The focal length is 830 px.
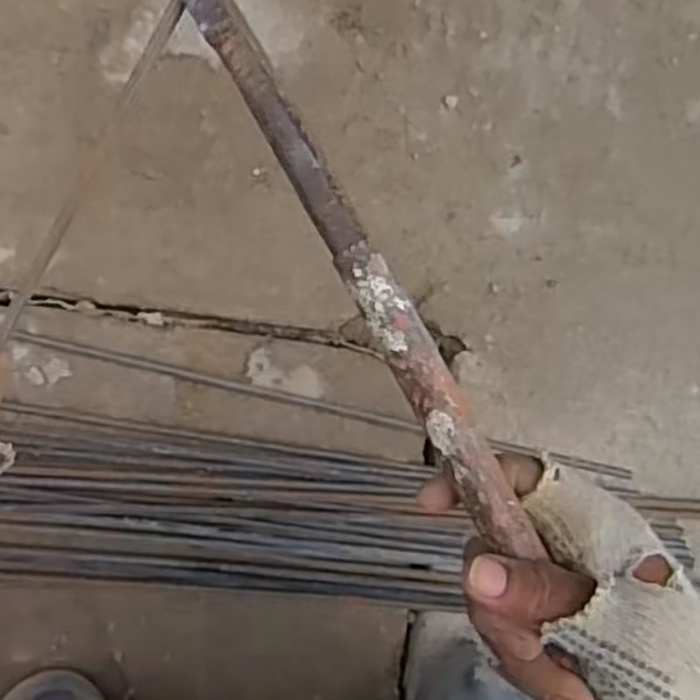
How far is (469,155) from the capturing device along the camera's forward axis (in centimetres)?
66.1

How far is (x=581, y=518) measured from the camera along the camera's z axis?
13.23 inches

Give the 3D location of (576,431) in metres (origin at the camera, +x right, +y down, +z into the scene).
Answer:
(0.171, 0.064, 0.649)

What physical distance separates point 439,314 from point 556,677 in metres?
0.358

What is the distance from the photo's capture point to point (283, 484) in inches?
24.03

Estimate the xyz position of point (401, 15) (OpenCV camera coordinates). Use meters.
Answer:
(0.036, -0.250, 0.659)

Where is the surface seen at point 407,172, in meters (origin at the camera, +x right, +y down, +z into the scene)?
(0.042, -0.134, 0.656)

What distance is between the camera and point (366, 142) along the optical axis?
0.653 meters

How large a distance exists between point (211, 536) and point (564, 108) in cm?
42.4

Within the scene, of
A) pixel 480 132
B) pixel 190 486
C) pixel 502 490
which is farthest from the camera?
pixel 480 132

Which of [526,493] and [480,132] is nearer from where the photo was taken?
[526,493]

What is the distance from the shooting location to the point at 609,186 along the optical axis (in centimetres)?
67.2

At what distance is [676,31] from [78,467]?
1.835ft

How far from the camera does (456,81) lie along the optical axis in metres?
0.664

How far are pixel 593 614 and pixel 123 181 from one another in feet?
1.535

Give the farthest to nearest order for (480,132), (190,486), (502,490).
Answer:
(480,132), (190,486), (502,490)

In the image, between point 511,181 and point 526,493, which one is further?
point 511,181

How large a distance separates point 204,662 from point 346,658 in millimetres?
108

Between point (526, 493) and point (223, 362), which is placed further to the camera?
point (223, 362)

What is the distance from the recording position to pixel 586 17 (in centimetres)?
68.0

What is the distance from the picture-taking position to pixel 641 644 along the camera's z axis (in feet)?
0.984

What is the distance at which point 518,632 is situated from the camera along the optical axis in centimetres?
32.6

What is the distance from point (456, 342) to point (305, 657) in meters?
0.267
